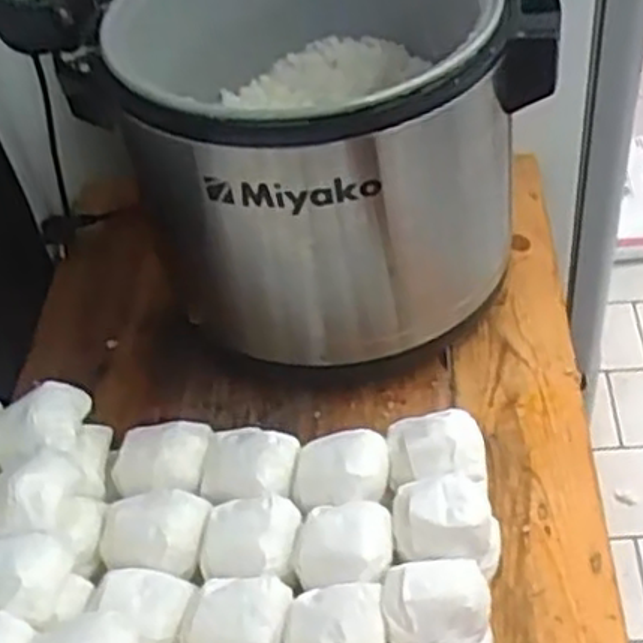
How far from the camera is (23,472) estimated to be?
30.28 inches

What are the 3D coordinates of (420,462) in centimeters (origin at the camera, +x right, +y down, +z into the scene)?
(8.4, 12.0, 78.9)

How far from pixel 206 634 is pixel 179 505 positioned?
0.116 metres

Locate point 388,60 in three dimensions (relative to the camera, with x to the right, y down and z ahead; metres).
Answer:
(0.074, -0.280, 1.038)

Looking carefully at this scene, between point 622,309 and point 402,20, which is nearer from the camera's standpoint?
point 402,20

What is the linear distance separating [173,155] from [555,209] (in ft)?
2.076

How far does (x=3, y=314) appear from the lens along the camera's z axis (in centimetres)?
109.9

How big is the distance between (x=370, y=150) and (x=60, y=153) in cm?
50.7

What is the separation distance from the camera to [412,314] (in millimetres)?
889

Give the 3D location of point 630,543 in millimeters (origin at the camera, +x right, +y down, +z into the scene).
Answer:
(521, 373, 1520)

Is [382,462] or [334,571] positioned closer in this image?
[334,571]

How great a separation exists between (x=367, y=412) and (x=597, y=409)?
3.015 feet

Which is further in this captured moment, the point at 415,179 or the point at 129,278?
the point at 129,278

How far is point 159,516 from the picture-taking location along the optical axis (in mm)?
759

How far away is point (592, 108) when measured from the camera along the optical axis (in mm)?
1184

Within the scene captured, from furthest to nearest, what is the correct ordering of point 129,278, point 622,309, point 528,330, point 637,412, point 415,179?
point 622,309
point 637,412
point 129,278
point 528,330
point 415,179

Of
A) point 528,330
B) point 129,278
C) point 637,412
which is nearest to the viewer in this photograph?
point 528,330

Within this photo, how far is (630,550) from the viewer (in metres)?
1.511

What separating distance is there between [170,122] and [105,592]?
366 mm

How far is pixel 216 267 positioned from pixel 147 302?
0.875ft

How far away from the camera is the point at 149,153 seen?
829 millimetres

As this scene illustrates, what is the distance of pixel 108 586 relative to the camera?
0.711 m

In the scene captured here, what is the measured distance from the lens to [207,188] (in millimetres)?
787
